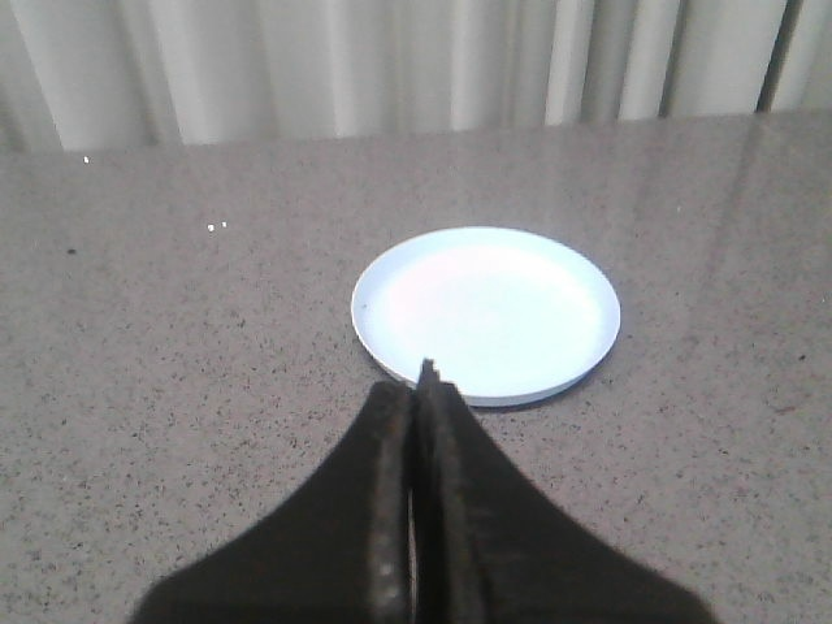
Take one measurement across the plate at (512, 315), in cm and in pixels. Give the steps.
True size ~ 18.0 cm
Edges: (352, 317), (619, 317)
Size in pixels = 619 - 352 = 267 px
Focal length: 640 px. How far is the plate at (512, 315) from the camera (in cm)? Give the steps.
Distance = focal length * true size / size in pixels = 640 * 18.0 / 267 = 43.1 cm
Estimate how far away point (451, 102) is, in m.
0.712
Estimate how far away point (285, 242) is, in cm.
54.7
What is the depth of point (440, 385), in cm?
11.8
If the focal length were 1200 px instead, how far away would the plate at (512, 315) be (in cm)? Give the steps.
Distance = focal length * true size / size in pixels = 1200 * 18.0 / 267 = 80.9 cm
